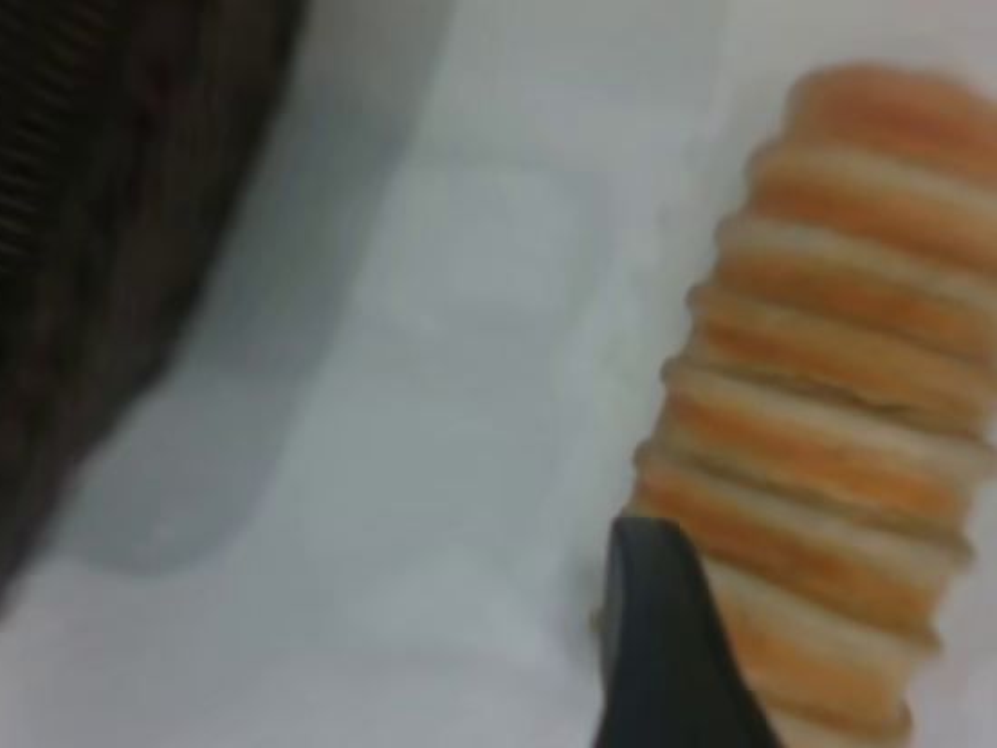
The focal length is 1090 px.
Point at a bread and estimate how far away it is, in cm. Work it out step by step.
Position in the image: (741, 334)
Endpoints: (831, 393), (850, 327)
Apparent span = √((850 − 831)² + (393 − 327)²) = 69 px
True span ≈ 1.3 cm
Distance = focal length × true span / apparent span = 1090 × 1.3 / 69 = 20.5 cm
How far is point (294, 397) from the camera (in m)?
0.275
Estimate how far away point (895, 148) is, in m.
0.208
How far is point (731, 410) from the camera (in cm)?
20.9
